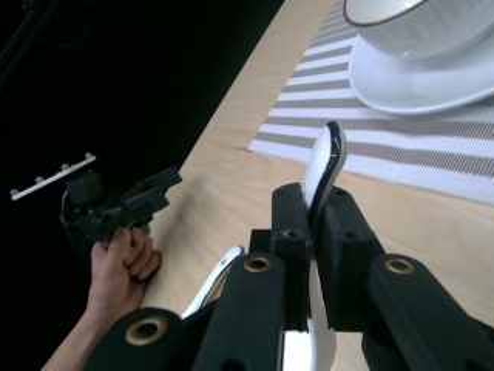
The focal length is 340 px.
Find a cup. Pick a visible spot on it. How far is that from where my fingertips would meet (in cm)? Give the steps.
Where the fingertips would meet: pixel (300, 211), depth ~ 11.2 cm
Cup: pixel (414, 28), depth ~ 18.7 cm
Forward = object depth - fingertip depth = 18.7 - 11.2 = 7.5 cm
Right of the fingertips ~ 7.0 cm
Down from the fingertips ~ -9.7 cm
Total distance = sqrt(forward**2 + right**2 + down**2) = sqrt(7.5**2 + 7.0**2 + (-9.7)**2) = 14.1 cm
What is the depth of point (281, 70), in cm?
44.6
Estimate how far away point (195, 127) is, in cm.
115.2
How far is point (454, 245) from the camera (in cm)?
17.4
